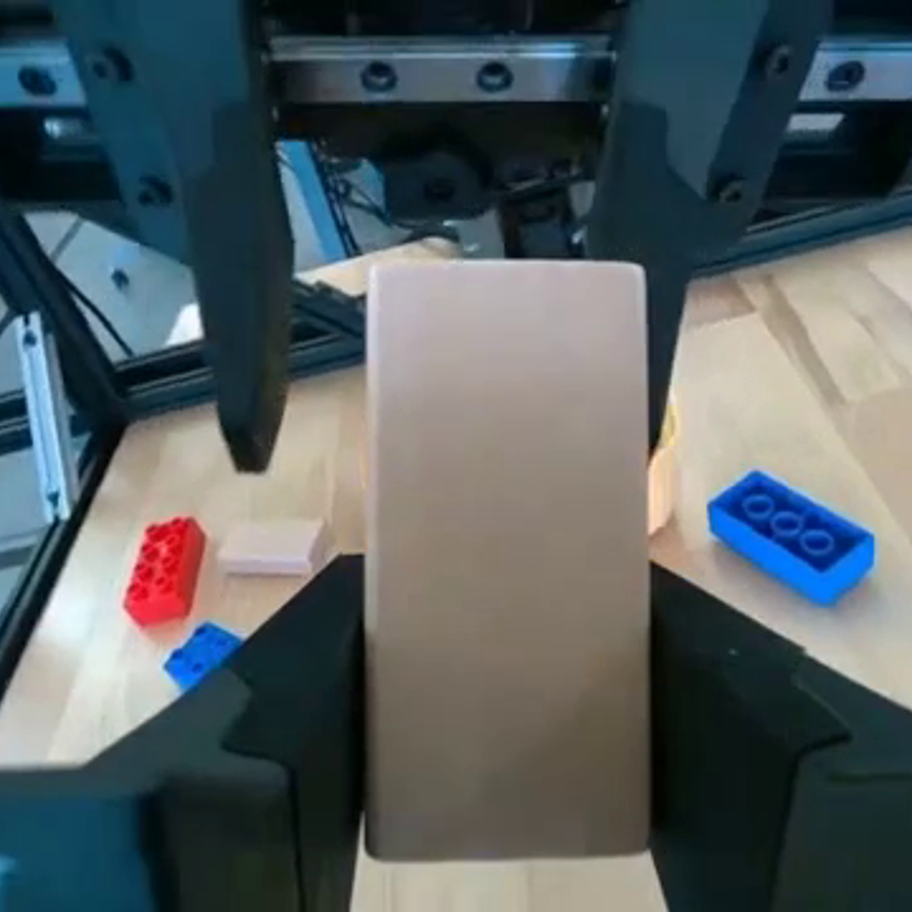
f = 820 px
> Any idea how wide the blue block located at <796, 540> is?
Just about 38 millimetres.
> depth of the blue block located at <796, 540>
The blue block located at <796, 540> sits about 354 millimetres away.
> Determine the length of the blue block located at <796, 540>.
About 67 millimetres, I think.
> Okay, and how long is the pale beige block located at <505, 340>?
I make the pale beige block located at <505, 340> about 60 millimetres.
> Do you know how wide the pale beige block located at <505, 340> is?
It measures about 28 millimetres.
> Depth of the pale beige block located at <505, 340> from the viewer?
Maybe 83 millimetres.
